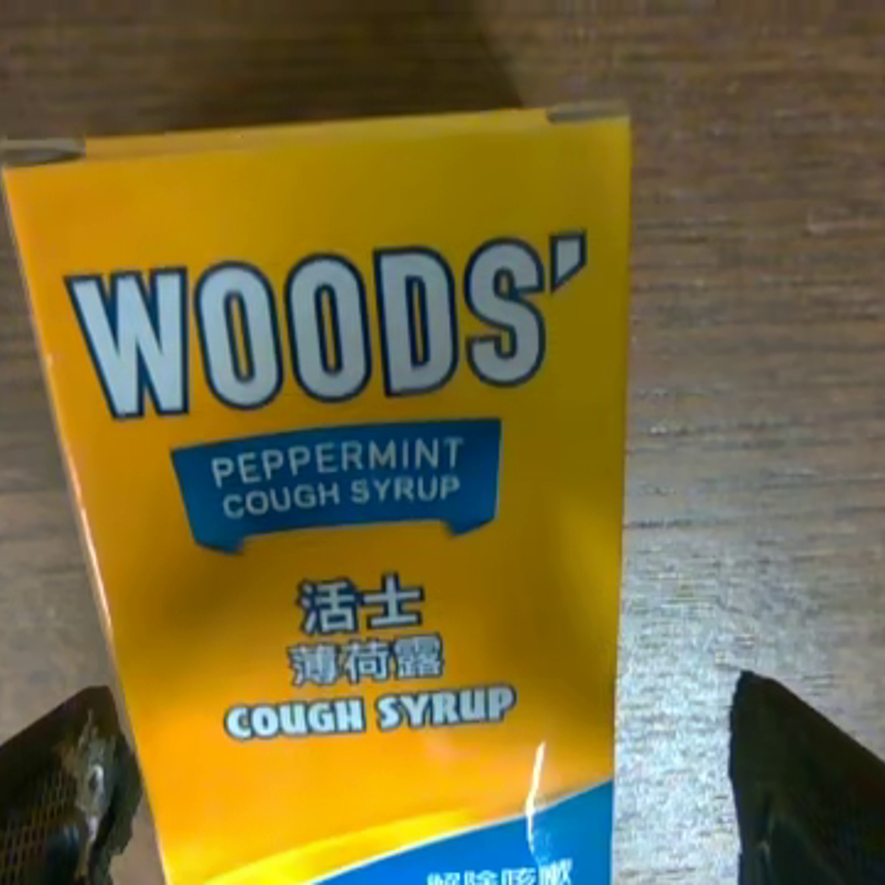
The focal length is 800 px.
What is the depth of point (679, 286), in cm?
11.7
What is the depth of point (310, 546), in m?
0.08
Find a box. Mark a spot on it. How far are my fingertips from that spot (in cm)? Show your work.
Where the fingertips would meet: at (391, 732), depth ~ 9.5 cm
Box: at (355, 443), depth ~ 7.8 cm
Ahead = object depth - fingertip depth = 7.8 - 9.5 = -1.7 cm
Right of the fingertips ~ -0.4 cm
Down from the fingertips ~ -3.4 cm
Distance = sqrt(ahead**2 + right**2 + down**2) = sqrt((-1.7)**2 + (-0.4)**2 + (-3.4)**2) = 3.8 cm
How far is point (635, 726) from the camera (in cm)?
14.1
